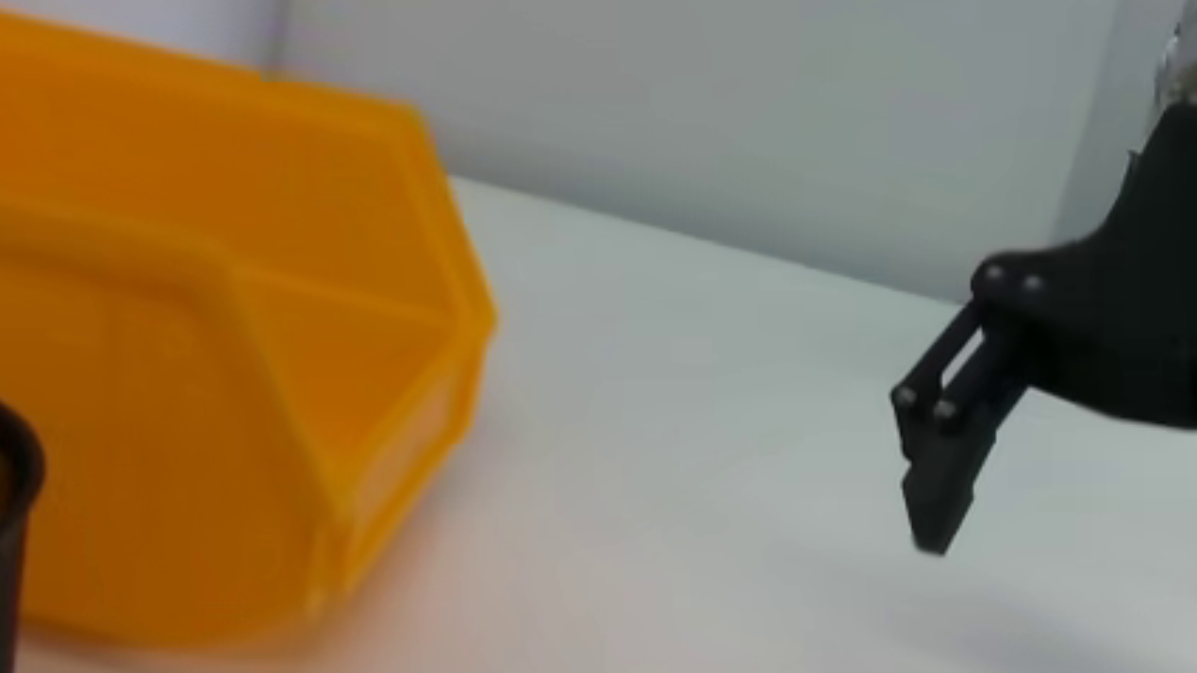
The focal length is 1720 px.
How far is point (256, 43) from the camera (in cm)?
82.7
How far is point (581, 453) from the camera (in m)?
0.591
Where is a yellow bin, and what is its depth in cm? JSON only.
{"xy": [202, 267], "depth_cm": 39.0}
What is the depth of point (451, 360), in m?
0.498
